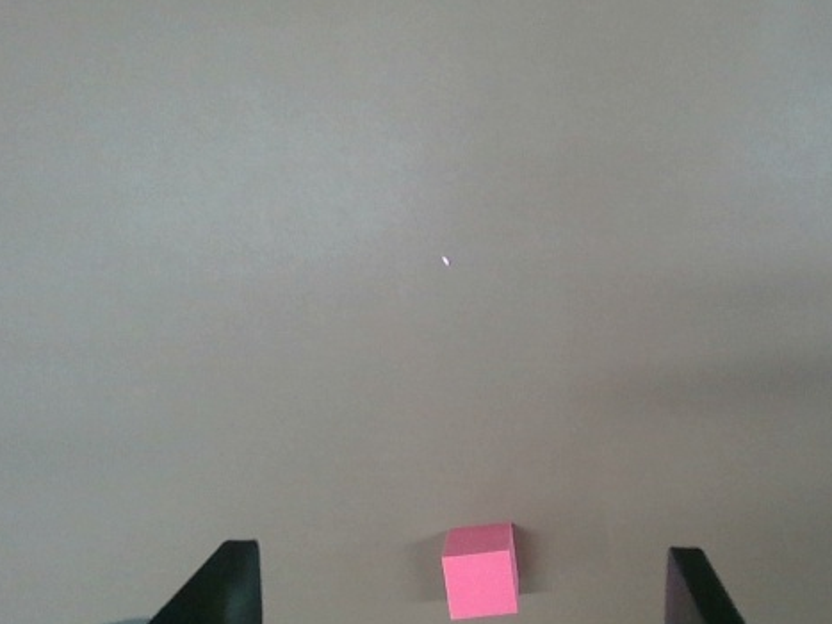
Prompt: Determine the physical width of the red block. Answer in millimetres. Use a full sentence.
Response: The red block measures 65 millimetres across.

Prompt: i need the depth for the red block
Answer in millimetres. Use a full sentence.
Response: From where the picture was taken, the red block is about 611 millimetres away.

